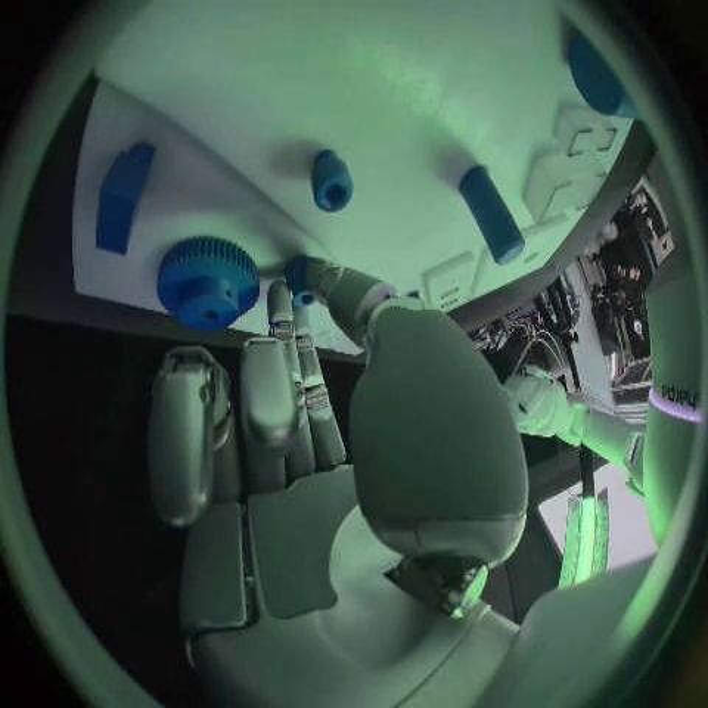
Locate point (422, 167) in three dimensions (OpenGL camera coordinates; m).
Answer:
(0.031, 0.063, -0.066)

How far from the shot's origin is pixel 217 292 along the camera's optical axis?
0.088 metres

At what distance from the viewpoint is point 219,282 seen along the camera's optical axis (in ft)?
0.289

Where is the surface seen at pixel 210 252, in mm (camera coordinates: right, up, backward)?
(-66, 39, -77)

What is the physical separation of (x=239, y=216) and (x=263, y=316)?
0.097m

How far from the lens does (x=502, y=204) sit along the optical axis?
6.4cm

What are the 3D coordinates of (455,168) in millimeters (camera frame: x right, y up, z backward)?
(48, 67, -67)

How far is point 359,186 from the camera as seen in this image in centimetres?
7.2

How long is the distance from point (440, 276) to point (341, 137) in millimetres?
149

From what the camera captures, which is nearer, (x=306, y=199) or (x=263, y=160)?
(x=263, y=160)

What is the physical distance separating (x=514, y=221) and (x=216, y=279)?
14.3 centimetres

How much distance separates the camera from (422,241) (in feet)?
0.406

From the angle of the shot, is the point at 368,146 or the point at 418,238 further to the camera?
the point at 418,238

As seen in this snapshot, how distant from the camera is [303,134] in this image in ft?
0.157

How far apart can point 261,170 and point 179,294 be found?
0.230ft

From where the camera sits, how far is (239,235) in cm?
8.4

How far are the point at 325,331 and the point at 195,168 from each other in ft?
0.618

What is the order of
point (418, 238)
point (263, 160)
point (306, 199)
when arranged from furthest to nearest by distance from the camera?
1. point (418, 238)
2. point (306, 199)
3. point (263, 160)

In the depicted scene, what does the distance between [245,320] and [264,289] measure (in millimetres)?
44

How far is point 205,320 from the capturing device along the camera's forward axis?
0.329 ft

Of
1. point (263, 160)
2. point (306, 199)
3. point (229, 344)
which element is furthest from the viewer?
point (229, 344)

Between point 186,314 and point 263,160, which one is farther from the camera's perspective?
point 186,314

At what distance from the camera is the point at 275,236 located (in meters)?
0.093
